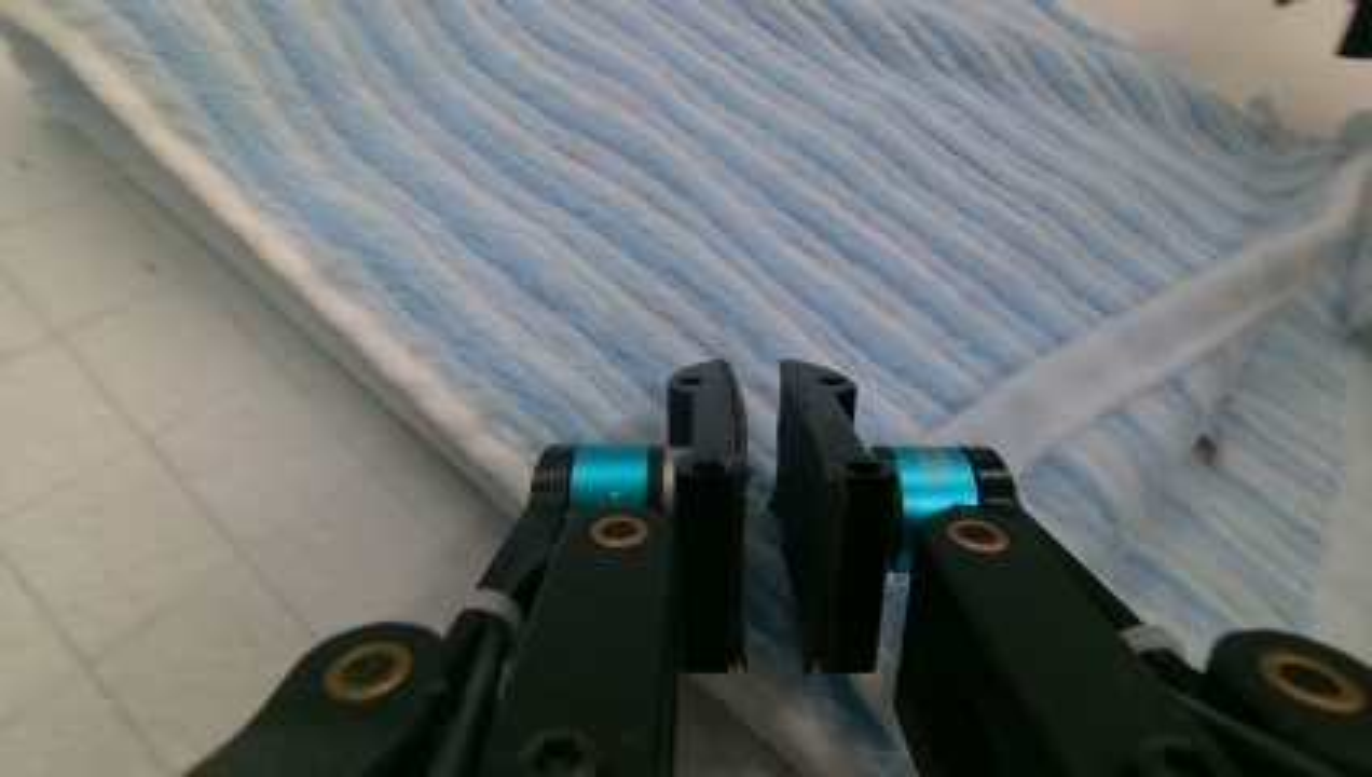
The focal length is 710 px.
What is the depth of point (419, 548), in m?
0.102
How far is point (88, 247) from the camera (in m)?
0.114
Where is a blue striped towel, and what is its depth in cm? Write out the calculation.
Position in the image: (577, 195)
Opposite edges: (108, 109), (1345, 374)
Apparent size = √((1345 − 108)² + (374 − 109)²) = 1265 px
Physical size ≈ 27.4 cm
Depth = focal length × physical size ÷ apparent size = 710 × 27.4 ÷ 1265 = 15.4 cm
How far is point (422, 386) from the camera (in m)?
0.107
